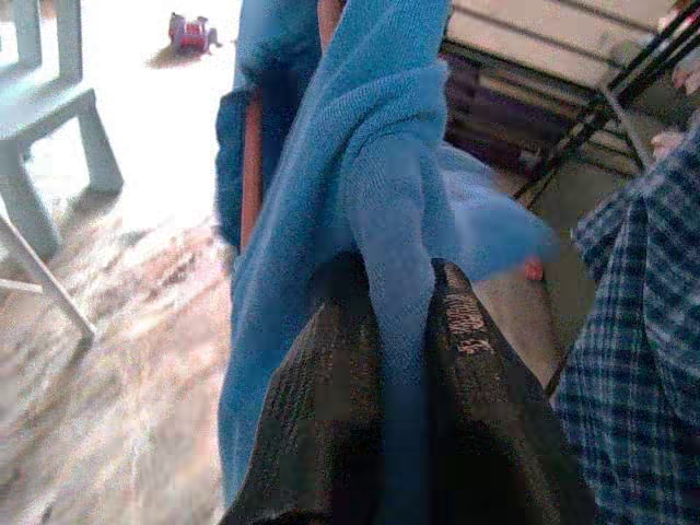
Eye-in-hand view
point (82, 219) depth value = 1039 mm
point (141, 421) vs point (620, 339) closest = point (620, 339)
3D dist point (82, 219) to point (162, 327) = 363 mm
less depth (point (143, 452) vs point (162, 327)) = point (143, 452)
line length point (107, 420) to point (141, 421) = 55 mm
